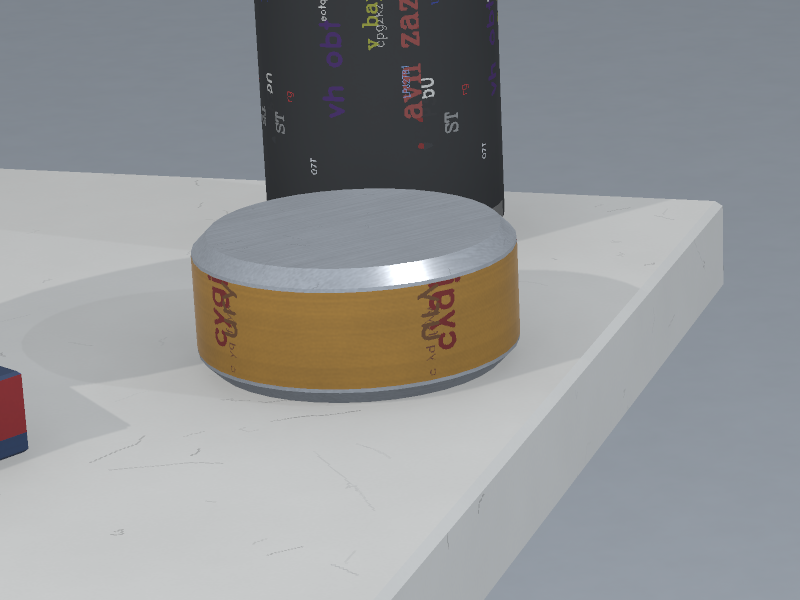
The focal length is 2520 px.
Prompt: Judge whether the can near (356, 294) lies more than 56 in away from the camera. Answer yes or no.
Response: No.

Prompt: how far away is the point at (246, 164) from the camera in this shot
No need to be exact.
Response: 150 in.

Prompt: Which one is more distant from the lens: the point at (397, 394) or the point at (528, 551)?
Response: The point at (528, 551).

Prompt: Now determine: the point at (244, 89) or the point at (638, 293), which is farther from the camera?
Response: The point at (244, 89).

Prompt: Please give distance of the point at (246, 164) from the can near (356, 294). No need to be exact.
Response: 126 in.

Prompt: From this vantage point, how far off is the point at (229, 285)? No need to be exact.
Response: 25 in.

Prompt: From where this photo was taken, how far away is the point at (450, 250)? No need to be exact.
Response: 25 in.

